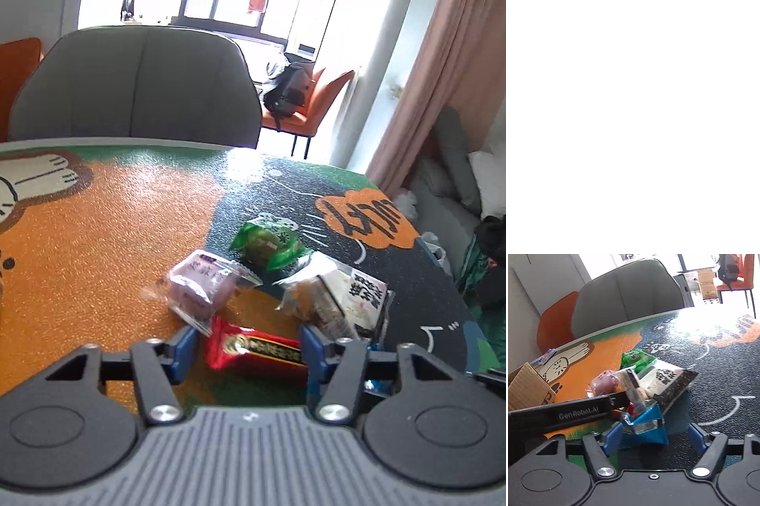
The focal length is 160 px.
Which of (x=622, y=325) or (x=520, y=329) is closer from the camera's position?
(x=622, y=325)

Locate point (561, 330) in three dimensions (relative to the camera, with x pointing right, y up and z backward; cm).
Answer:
(-45.2, 30.5, -90.2)

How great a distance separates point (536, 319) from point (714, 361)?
1.226 meters

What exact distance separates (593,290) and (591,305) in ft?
0.220

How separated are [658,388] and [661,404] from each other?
0.063 feet

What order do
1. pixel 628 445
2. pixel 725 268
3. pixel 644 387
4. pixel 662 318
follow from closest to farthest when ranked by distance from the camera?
1. pixel 628 445
2. pixel 644 387
3. pixel 662 318
4. pixel 725 268

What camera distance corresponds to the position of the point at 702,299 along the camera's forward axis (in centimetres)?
206.6

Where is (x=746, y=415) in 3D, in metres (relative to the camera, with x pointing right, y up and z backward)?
(0.118, -0.038, -0.138)

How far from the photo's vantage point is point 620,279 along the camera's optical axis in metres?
0.555

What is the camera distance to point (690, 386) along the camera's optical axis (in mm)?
200

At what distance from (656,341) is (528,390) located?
260mm

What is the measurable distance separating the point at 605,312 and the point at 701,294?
210.9 centimetres

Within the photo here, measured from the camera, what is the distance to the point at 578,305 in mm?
606

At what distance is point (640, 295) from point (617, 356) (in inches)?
13.59

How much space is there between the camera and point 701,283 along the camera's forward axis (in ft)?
6.230

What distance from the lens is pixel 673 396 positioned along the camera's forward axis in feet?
0.576

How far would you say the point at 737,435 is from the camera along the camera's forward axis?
0.426 ft

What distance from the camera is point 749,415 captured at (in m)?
0.137

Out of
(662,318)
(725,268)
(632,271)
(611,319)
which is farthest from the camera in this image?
(725,268)

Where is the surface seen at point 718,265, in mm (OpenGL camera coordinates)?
(805, 1183, -1175)

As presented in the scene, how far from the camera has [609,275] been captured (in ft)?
1.846

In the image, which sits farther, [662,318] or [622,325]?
[622,325]

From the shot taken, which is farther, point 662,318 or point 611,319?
point 611,319
